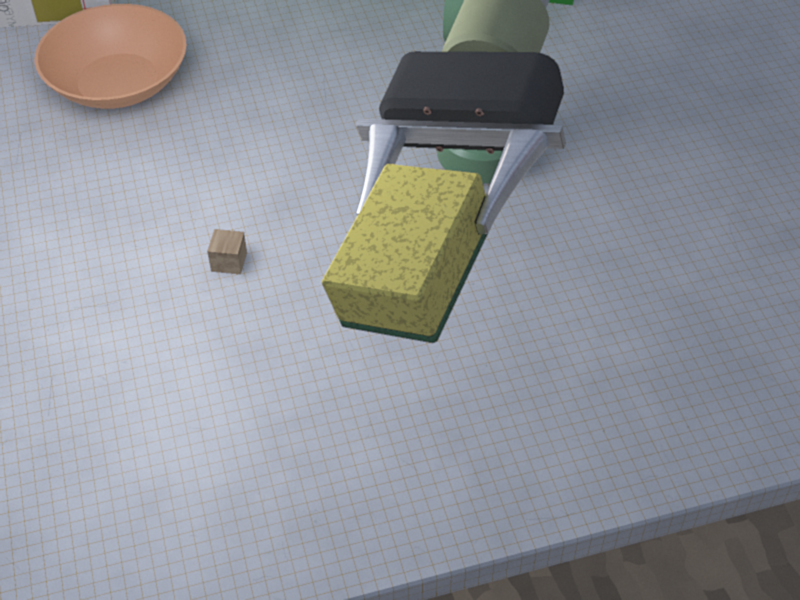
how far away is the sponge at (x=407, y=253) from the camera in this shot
680 millimetres
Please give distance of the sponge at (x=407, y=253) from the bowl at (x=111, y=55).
620 millimetres
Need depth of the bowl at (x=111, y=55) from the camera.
1190 millimetres
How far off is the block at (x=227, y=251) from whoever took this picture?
999 millimetres
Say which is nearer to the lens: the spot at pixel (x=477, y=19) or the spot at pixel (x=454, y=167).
the spot at pixel (x=477, y=19)
